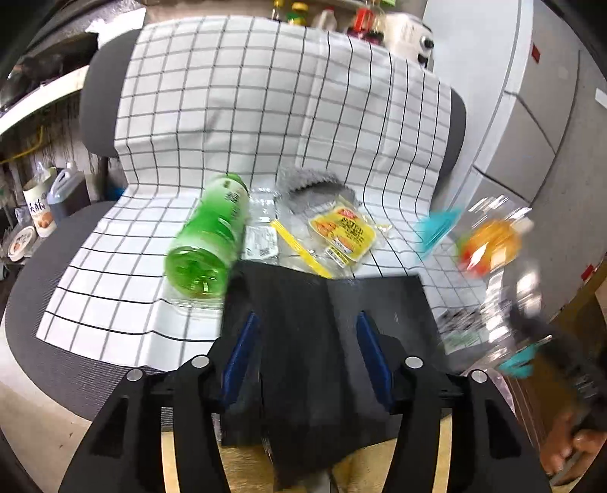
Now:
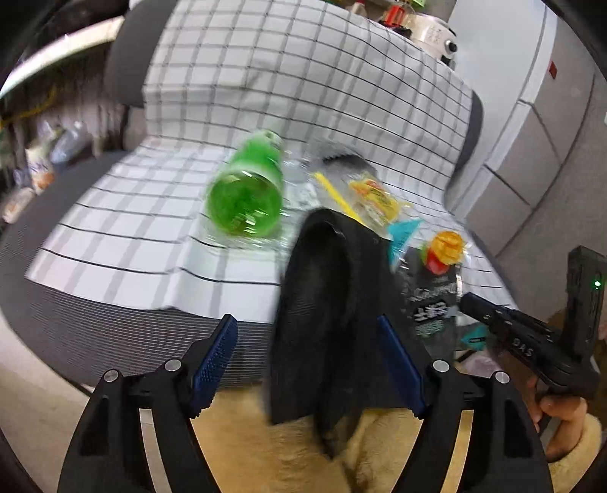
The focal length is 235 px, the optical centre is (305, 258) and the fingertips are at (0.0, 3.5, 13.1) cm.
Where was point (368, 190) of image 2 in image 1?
[336, 223]
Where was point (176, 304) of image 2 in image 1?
[148, 362]
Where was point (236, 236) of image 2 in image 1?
[198, 297]
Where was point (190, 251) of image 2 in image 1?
[159, 313]
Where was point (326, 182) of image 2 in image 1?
[282, 227]
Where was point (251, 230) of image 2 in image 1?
[207, 292]
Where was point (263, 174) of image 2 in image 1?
[204, 246]
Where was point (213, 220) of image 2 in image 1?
[176, 285]
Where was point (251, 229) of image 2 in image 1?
[207, 292]
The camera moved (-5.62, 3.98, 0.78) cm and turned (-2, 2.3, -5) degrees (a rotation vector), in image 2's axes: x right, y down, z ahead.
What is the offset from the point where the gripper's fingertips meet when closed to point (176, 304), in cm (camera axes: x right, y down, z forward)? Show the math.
Same point in image 1: (148, 362)
Lens distortion: too large to triangulate
Depth by eye ≈ 14.2 cm
Right of the camera ≈ -9.0 cm
Down from the camera ≈ 3.2 cm
From the fingertips = (right, down, depth) − fingertips = (-9.0, 3.2, 14.2) − (0.0, 3.5, 13.1) = (-9.0, -0.3, 1.1) cm
Is that point where the fingertips would close? no
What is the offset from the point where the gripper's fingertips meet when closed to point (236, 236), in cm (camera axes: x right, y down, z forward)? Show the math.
Same point in image 1: (198, 297)
Lens distortion: too large to triangulate
Depth by eye ≈ 19.8 cm
Right of the camera ≈ -6.0 cm
Down from the camera ≈ -1.9 cm
From the fingertips = (right, down, depth) − fingertips = (-6.0, -1.9, 19.8) − (0.0, 3.5, 13.1) = (-6.0, -5.4, 6.7) cm
Is that point where the fingertips would close? no
